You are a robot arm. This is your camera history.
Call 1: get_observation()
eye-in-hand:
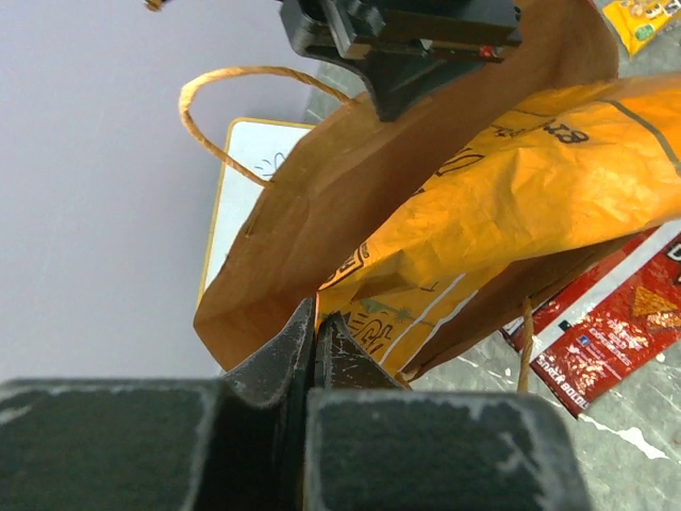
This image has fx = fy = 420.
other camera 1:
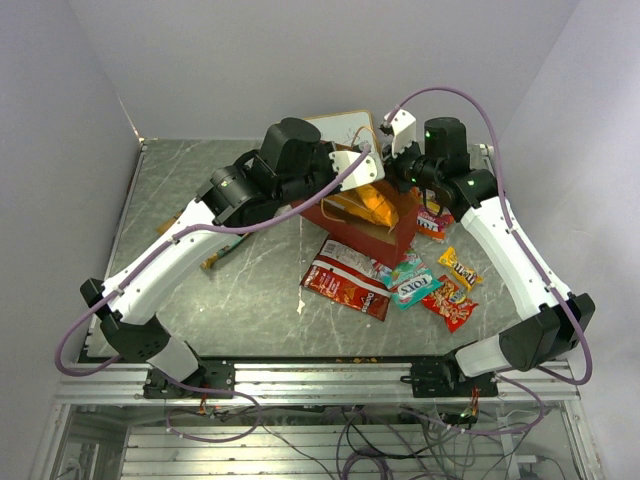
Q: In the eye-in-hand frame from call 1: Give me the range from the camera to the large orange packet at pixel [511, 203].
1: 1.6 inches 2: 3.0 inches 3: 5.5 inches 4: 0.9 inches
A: 3
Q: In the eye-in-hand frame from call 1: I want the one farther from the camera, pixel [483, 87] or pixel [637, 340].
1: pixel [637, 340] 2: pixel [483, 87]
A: 1
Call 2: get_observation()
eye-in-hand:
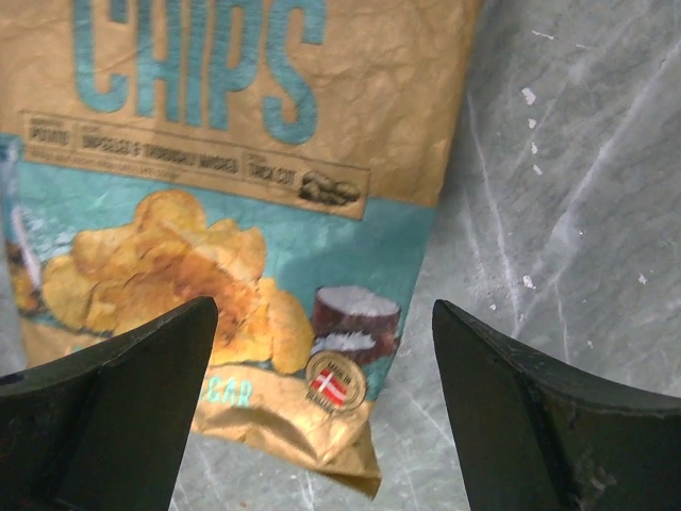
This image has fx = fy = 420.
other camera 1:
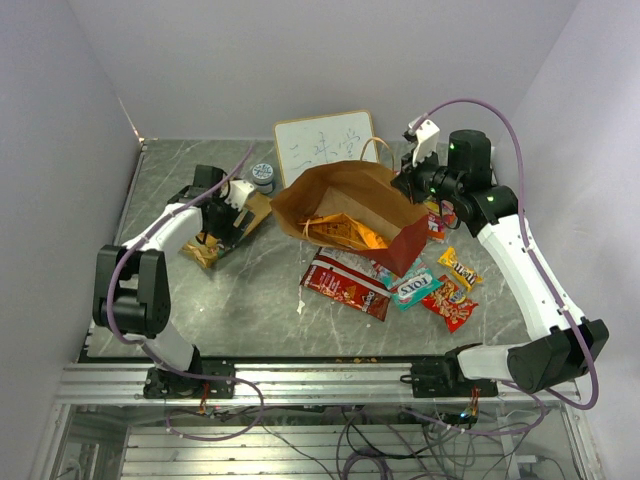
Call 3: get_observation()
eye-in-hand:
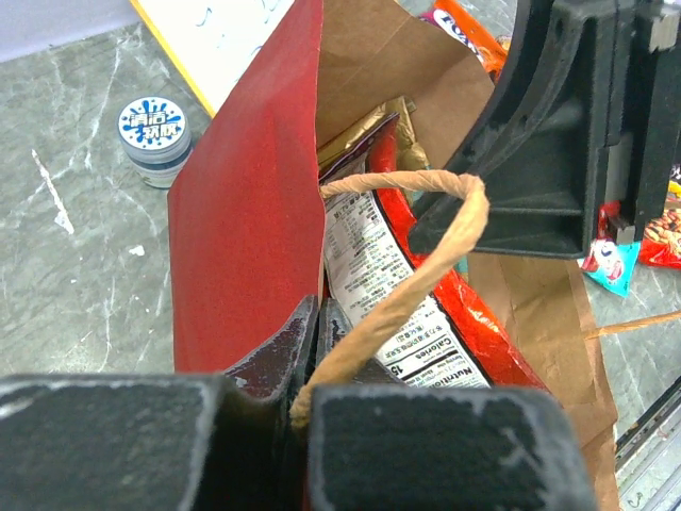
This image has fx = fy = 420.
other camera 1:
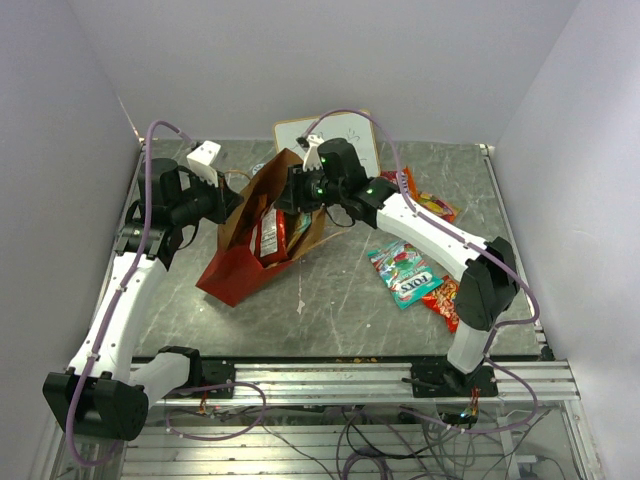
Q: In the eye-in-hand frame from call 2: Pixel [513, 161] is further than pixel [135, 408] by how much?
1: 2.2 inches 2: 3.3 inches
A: 2
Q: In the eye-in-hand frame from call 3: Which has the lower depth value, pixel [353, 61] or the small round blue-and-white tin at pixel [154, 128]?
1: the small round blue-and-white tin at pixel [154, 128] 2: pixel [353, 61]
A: 2
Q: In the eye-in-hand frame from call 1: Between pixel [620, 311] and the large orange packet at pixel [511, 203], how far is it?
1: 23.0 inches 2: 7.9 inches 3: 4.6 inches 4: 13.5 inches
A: 4
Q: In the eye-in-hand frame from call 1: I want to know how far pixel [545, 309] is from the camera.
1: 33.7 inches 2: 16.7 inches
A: 2
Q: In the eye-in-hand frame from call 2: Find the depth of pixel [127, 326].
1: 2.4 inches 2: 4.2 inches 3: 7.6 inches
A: 3
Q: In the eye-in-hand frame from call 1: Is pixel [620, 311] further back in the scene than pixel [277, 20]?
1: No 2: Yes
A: 1
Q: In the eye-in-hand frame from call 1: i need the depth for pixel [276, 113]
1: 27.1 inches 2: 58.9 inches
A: 1
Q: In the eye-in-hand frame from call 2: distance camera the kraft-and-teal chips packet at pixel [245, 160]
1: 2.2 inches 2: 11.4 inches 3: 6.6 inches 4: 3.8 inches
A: 3
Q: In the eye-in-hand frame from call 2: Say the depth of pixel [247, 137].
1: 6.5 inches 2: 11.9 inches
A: 1
